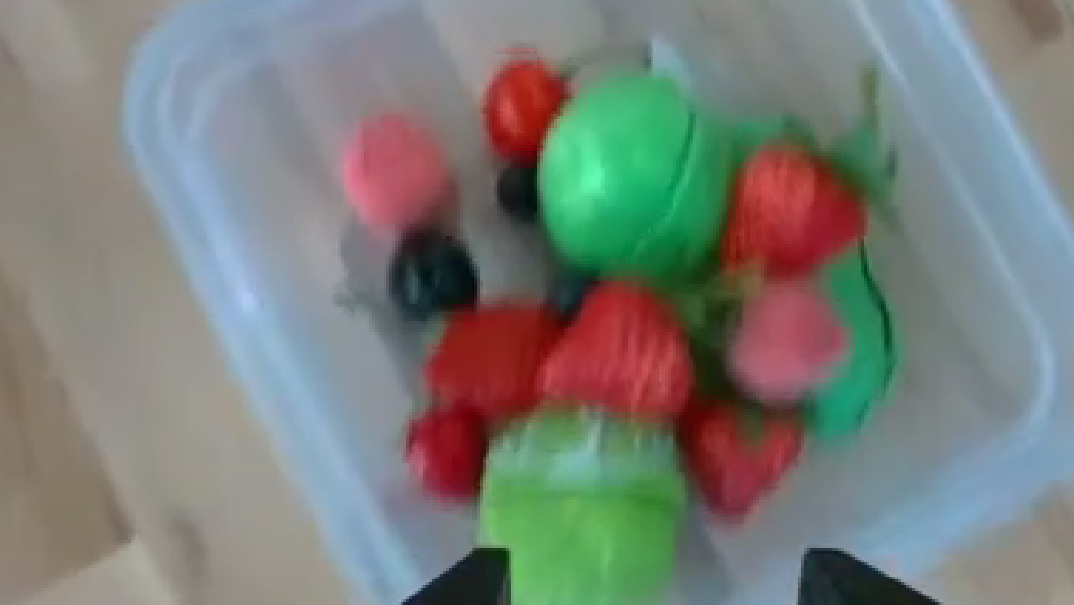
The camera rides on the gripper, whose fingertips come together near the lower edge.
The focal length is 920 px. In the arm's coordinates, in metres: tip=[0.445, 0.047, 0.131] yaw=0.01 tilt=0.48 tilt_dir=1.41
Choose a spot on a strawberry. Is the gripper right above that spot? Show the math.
Strawberry: pixel (617, 370)
Going straight down, the gripper lands at: (598, 578)
Error right in the image ≈ 0.004 m
Error up in the image ≈ 0.047 m
Image right, in the arm's axes = (cos(yaw), sin(yaw)) = (cos(0.01), sin(0.01)) = (1.000, 0.010)
Image up, in the arm's axes = (-sin(yaw), cos(yaw)) = (-0.010, 1.000)
Move = error right × image right + error up × image up = 0.004 × (1.000, 0.010) + 0.047 × (-0.010, 1.000) = (0.004, 0.047) m
New position = tip + move = (0.445, 0.047) + (0.004, 0.047) = (0.449, 0.094) m
Length of the move = √(0.004² + 0.047²) = 0.047 m
Lined up (within 0.02 m)? 0.047 ≥ 0.02, so no
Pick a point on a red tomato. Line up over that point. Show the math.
Red tomato: pixel (529, 89)
Going straight down, the gripper lands at: (598, 578)
Error right in the image ≈ -0.016 m
Error up in the image ≈ 0.122 m
Image right, in the arm's axes = (cos(yaw), sin(yaw)) = (cos(0.01), sin(0.01)) = (1.000, 0.010)
Image up, in the arm's axes = (-sin(yaw), cos(yaw)) = (-0.010, 1.000)
Move = error right × image right + error up × image up = -0.016 × (1.000, 0.010) + 0.122 × (-0.010, 1.000) = (-0.017, 0.122) m
New position = tip + move = (0.445, 0.047) + (-0.017, 0.122) = (0.428, 0.169) m
Length of the move = √((-0.017)² + 0.122²) = 0.123 m
Lined up before the move (within 0.02 m)? 0.123 ≥ 0.02, so no
